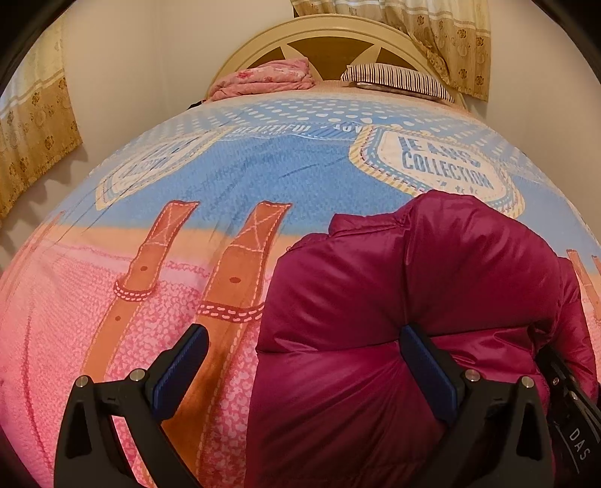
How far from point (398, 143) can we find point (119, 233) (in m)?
0.456

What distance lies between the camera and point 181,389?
2.89 inches

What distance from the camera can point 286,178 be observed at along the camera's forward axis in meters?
0.269

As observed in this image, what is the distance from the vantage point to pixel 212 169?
30.0 centimetres

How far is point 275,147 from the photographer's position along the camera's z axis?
34.0 cm

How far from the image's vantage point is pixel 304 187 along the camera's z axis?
253 mm

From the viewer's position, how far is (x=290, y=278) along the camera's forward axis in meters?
0.101

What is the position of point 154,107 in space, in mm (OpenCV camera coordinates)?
(-1284, -1299, 1364)

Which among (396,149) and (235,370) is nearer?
(235,370)

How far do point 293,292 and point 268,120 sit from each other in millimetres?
523

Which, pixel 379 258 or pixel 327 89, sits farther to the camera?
pixel 327 89

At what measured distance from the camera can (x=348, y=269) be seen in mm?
96

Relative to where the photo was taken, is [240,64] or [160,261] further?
[240,64]

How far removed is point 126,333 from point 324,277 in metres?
0.162

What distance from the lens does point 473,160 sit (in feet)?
1.080

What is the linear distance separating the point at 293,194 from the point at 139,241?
0.594 feet

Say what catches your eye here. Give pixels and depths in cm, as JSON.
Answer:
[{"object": "pink floral blanket", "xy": [262, 76], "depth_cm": 91.7}, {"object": "dark-and-white striped pillow", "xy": [398, 80], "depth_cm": 88.6}, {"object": "bedspread", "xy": [262, 176], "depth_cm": 27.5}, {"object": "puffer jacket", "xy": [432, 300], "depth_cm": 9.5}]

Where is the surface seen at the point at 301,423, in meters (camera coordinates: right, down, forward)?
(-0.001, 0.068, 0.078)
